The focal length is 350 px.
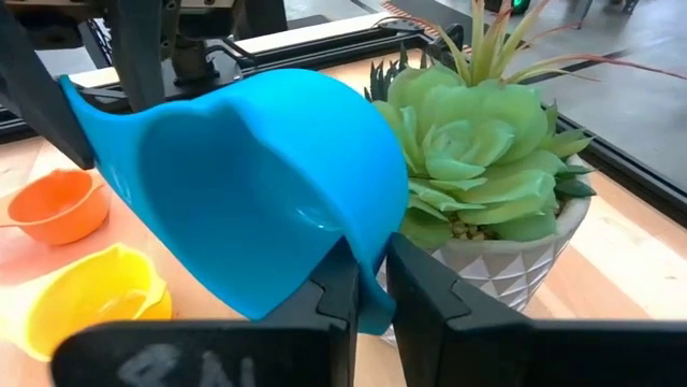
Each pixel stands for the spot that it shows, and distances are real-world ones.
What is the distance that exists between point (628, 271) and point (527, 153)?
8.20 inches

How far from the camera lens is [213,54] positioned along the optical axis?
0.524 metres

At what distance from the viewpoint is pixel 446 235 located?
5.68 inches

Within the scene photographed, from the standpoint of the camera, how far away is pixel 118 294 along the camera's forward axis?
0.266 meters

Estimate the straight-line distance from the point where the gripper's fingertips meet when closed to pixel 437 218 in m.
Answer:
0.046

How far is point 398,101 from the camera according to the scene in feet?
0.547

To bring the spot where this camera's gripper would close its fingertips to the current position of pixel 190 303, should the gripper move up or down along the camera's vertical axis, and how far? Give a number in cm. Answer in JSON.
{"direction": "down", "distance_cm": 7.0}

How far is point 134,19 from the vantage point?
0.141 m

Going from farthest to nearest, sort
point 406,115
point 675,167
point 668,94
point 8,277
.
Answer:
point 668,94 > point 675,167 > point 8,277 > point 406,115

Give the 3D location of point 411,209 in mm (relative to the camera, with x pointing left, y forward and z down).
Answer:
(-28, 146, 7)

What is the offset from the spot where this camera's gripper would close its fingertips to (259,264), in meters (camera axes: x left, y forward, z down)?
(0.046, 0.034, 0.012)

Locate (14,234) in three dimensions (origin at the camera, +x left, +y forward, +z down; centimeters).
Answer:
(32.5, 33.9, 4.3)

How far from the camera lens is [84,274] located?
0.843 feet

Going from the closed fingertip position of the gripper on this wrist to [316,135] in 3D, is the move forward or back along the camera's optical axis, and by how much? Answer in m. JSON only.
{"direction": "back", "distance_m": 0.024}

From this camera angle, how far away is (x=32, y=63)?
12.0cm

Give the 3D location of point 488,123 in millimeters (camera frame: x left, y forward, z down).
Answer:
(-64, 153, -30)

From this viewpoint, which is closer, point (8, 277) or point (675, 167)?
point (8, 277)

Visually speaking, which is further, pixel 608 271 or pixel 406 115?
pixel 608 271

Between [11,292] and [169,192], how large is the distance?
0.285 metres

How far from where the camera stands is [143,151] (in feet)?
0.354

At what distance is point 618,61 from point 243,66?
2800 mm

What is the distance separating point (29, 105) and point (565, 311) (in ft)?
1.061

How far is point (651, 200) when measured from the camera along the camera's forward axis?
318 millimetres

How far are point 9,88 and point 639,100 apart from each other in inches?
107.78

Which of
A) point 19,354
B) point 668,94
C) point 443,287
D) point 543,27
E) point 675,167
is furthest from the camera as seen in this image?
point 543,27

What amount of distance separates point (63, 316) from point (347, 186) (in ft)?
0.871

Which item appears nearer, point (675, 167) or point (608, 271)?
point (608, 271)
